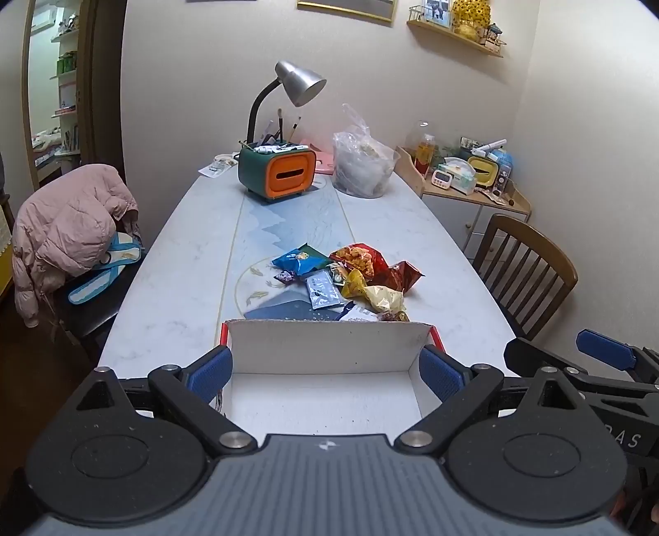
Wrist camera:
<question>Depth reading at the spot at pixel 539,301 in cm? Roughly is fine. Format: JSON</question>
<answer>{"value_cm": 98}</answer>
<question>Say how far the spot at pixel 83,118 is from the spot at pixel 199,121. In cm, please. Roughly is fine. Format: JSON</question>
<answer>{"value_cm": 188}</answer>
<question>Tell me the distance between the camera and the spot at pixel 92,174. In cm, please. Roughly is fine. Format: JSON</question>
<answer>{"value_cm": 87}</answer>
<question>From this vantage point, how far off is the spot at pixel 415,195 in cm? Roughly is fine. Format: JSON</question>
<answer>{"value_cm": 108}</answer>
<question>please estimate depth for the spot at pixel 199,121
In cm, please. Roughly is fine. Format: JSON</question>
<answer>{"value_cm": 110}</answer>
